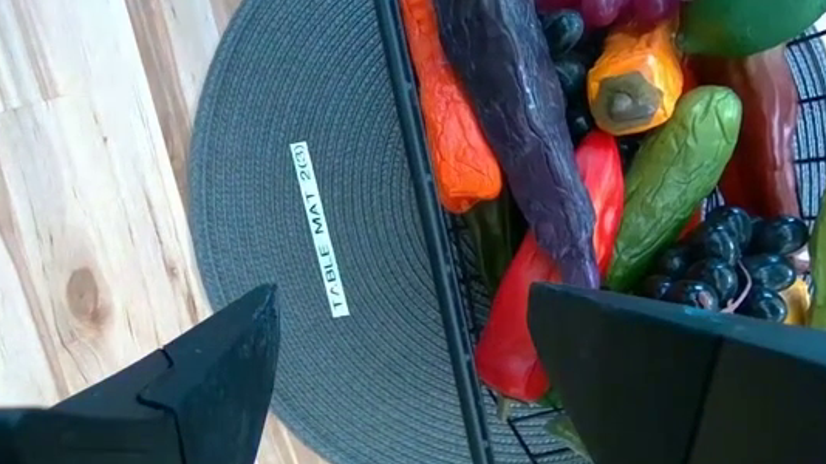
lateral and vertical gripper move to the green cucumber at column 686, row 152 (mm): right: 128; up: 8
